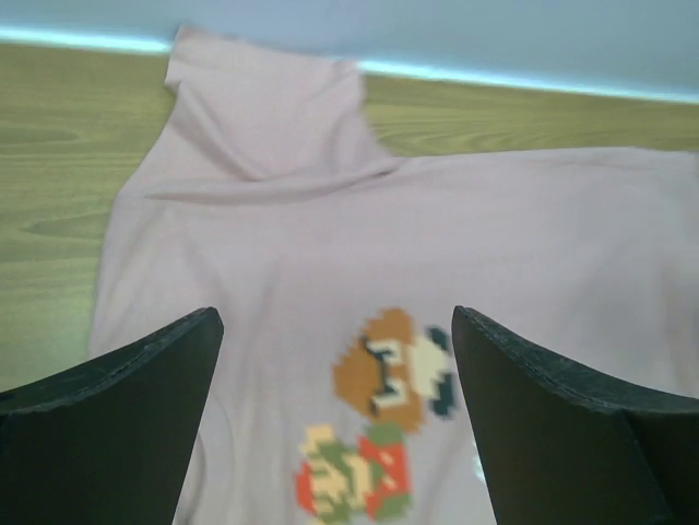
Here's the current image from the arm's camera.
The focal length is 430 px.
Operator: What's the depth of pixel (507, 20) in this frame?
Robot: The camera is separated from pixel (507, 20) by 0.339 m.
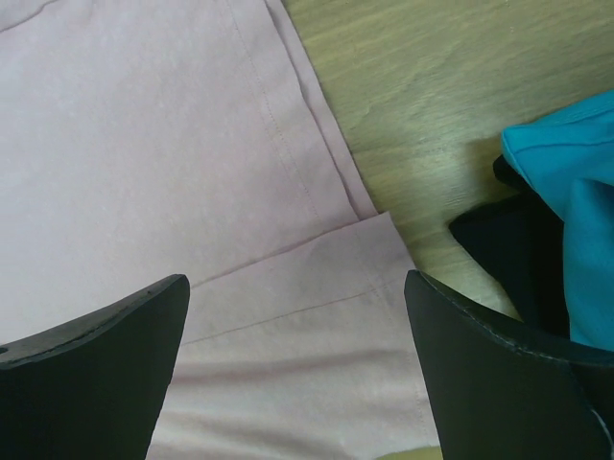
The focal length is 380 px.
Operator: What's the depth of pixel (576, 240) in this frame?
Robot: The camera is separated from pixel (576, 240) by 0.119 m.
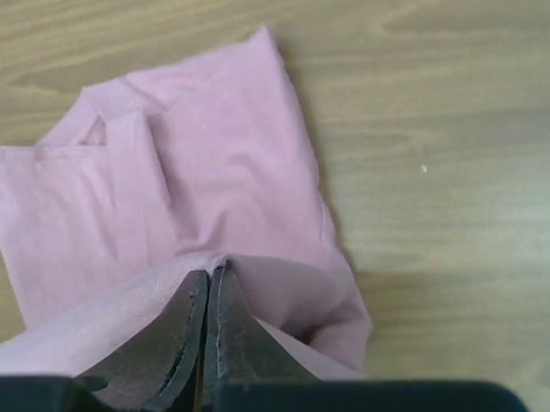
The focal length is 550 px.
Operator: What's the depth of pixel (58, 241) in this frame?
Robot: The camera is separated from pixel (58, 241) by 0.399 m.
